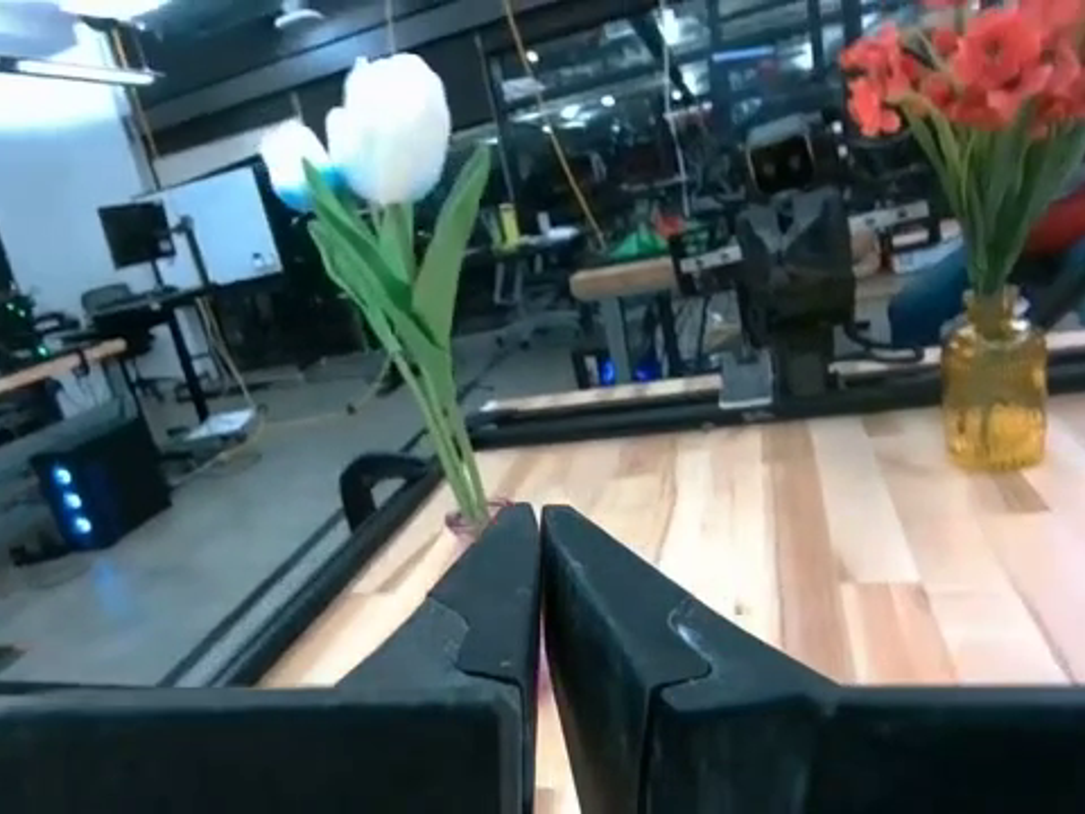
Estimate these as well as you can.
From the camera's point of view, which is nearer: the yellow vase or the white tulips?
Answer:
That's the white tulips.
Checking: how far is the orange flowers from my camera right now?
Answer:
Close to 16.1 inches.
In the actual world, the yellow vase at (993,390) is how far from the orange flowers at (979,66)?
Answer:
8.9 inches or so.
